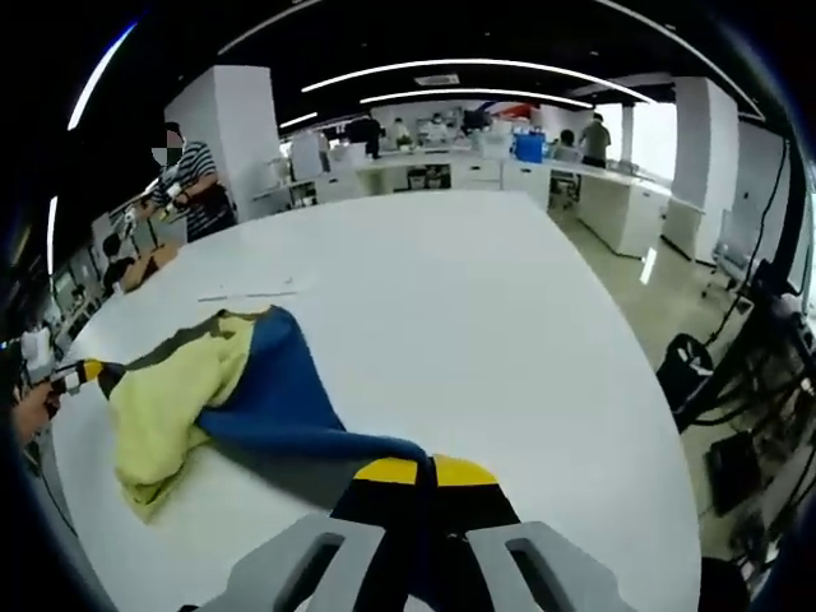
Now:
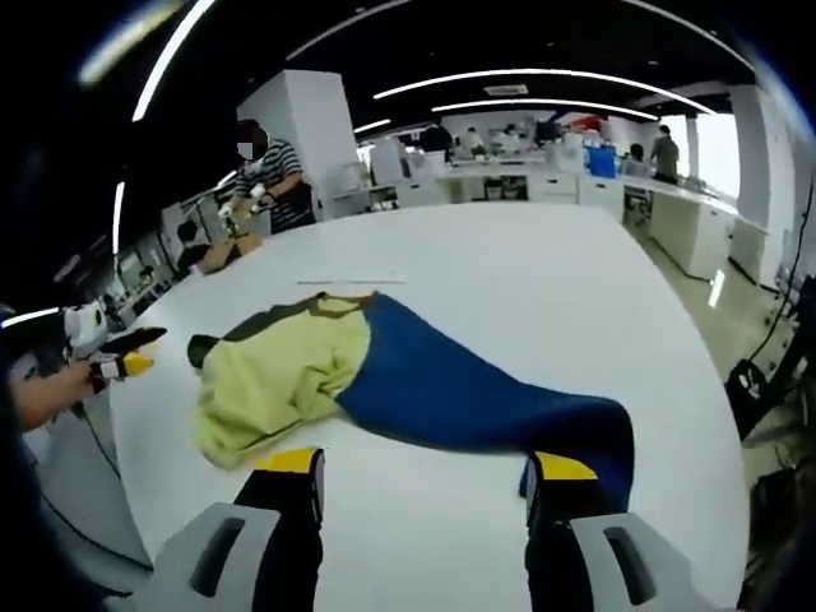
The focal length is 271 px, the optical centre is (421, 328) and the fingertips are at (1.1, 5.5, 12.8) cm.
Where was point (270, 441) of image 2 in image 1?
[176, 480]
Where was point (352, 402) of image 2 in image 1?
[233, 428]
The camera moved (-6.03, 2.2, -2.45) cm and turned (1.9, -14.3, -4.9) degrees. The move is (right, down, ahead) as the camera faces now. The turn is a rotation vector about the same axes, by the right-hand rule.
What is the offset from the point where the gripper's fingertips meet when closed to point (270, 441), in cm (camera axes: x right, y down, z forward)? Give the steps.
In image 1: (176, 480)
Lens distortion: too large to triangulate
Estimated depth ≈ 22.3 cm
Right of the camera ≈ -15.0 cm
Down from the camera ≈ 11.2 cm
Offset = (right, down, depth) - fingertips = (-15.0, 11.2, 22.3) - (1.1, 5.5, 12.8) = (-16.1, 5.7, 9.5) cm
Would closing now pinch that exact spot? no
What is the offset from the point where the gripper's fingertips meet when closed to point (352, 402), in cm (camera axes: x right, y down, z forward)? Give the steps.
In image 1: (233, 428)
Lens distortion: too large to triangulate
Estimated depth ≈ 23.6 cm
Right of the camera ≈ -6.3 cm
Down from the camera ≈ 6.8 cm
Offset = (right, down, depth) - fingertips = (-6.3, 6.8, 23.6) - (1.1, 5.5, 12.8) = (-7.4, 1.3, 10.8) cm
Would closing now pinch that exact spot? no
